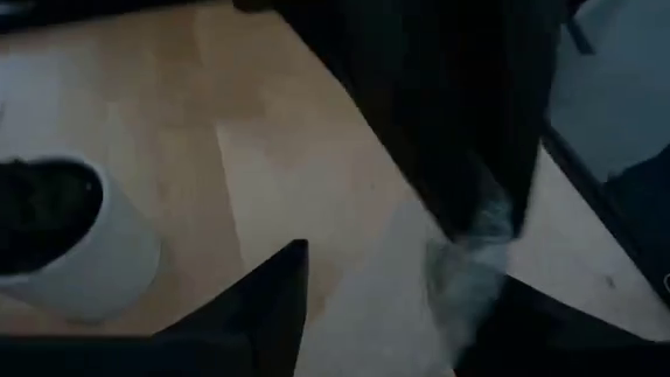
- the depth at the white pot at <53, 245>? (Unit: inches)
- Approximately 6.8 in
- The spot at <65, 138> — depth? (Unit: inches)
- Approximately 11.9 in
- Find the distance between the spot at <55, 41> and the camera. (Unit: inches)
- Approximately 14.4 in
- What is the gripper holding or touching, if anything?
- A crumpled, translucent piece of plastic
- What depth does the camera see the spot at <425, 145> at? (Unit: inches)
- Approximately 2.8 in
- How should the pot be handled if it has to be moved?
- Grip it by its outer sides and keep it upright so nothing inside spills.
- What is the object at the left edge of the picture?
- A white pot with dark contents
